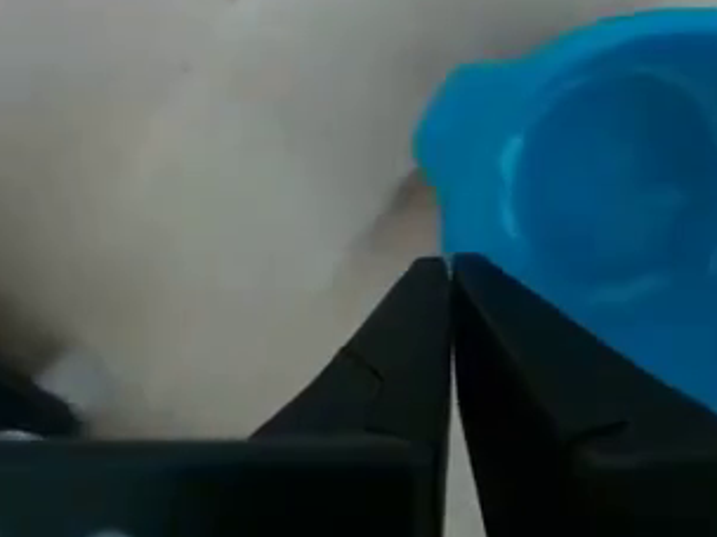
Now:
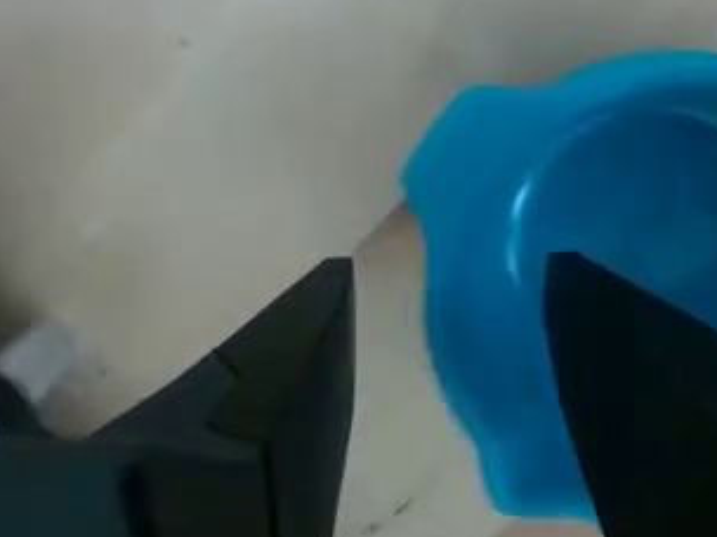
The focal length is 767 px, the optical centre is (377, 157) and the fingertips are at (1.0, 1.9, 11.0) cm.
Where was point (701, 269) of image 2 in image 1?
[664, 214]
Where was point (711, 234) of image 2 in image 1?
[670, 180]
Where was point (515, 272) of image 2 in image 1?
[514, 231]
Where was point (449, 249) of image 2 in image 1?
[460, 214]
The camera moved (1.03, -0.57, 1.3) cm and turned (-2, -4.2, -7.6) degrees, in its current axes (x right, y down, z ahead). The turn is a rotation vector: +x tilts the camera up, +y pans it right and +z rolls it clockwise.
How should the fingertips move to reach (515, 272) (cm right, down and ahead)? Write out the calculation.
Match in image 1: (514, 231)
Lens distortion: small
With the camera's turn undone = (514, 231) rotated by (2, 4.2, 7.6) degrees = (563, 226)
Disparity in x = 563 − 515 = 48 px
Pixels from centre = 563 − 377 = 186 px
Depth = (focal length × move right − pixels from centre × move ahead) / disparity = (767 × 1.03 − 186 × 1.3) / 48 = (790.01 − 241.8) / 48 = 548.21 / 48 = 11.4 cm
Right of the camera = (x − centre x) × depth / focal length = (515 − 377) × 11.4 / 767 = 2.1 cm
Down from the camera = (y − centre y) × depth / focal length = (272 − 157) × 11.4 / 767 = 1.7 cm
From the fingertips = (right, down, depth) − fingertips = (2.1, 1.7, 11.4) − (1.0, 1.9, 11.0) = (1.1, -0.2, 0.4) cm
Between the fingers? yes
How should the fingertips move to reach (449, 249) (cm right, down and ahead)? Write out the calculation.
Match in image 1: (460, 214)
Lens distortion: small
With the camera's turn undone = (460, 214) rotated by (2, 4.2, 7.6) degrees = (510, 202)
Disparity in x = 510 − 449 = 61 px
Pixels from centre = 510 − 377 = 133 px
Depth = (focal length × move right − pixels from centre × move ahead) / disparity = (767 × 1.03 − 133 × 1.3) / 61 = (790.01 − 172.9) / 61 = 617.11 / 61 = 10.1 cm
Right of the camera = (x − centre x) × depth / focal length = (449 − 377) × 10.1 / 767 = 0.9 cm
Down from the camera = (y − centre y) × depth / focal length = (249 − 157) × 10.1 / 767 = 1.2 cm
From the fingertips = (right, down, depth) − fingertips = (0.9, 1.2, 10.1) − (1.0, 1.9, 11.0) = (-0.1, -0.7, -0.9) cm
Between the fingers? yes
